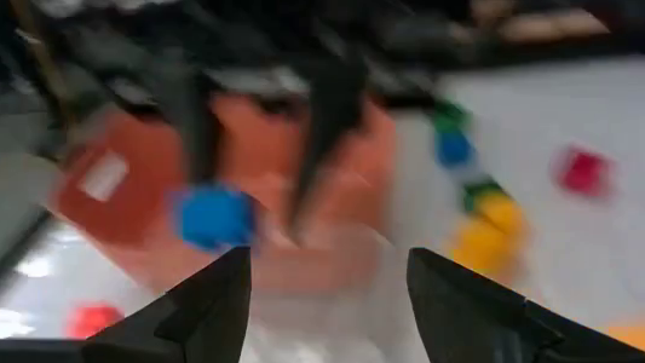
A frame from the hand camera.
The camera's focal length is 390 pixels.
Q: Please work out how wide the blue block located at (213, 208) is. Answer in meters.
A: 0.04 meters
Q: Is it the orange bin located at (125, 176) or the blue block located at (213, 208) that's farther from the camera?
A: the orange bin
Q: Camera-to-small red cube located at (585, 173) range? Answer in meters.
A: 0.34 meters
